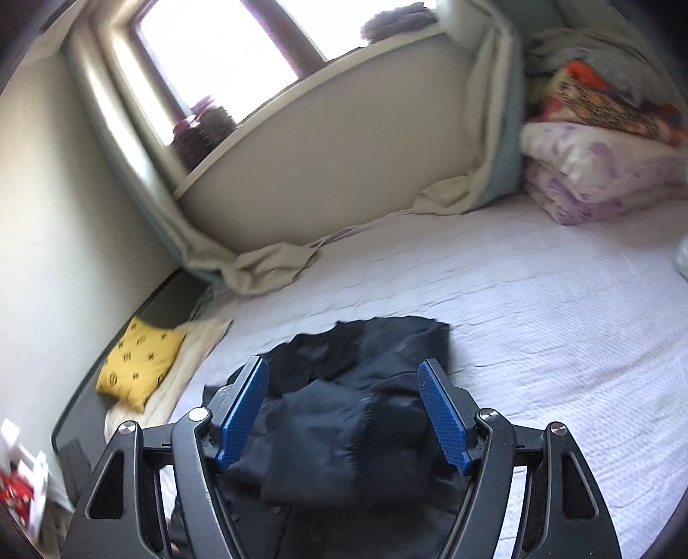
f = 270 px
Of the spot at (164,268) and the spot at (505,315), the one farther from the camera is the spot at (164,268).
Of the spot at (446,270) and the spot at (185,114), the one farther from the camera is the spot at (185,114).
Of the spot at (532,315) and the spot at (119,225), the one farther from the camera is the spot at (119,225).
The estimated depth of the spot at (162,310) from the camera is 102.0 cm.
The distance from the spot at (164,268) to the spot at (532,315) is 138.6 cm.
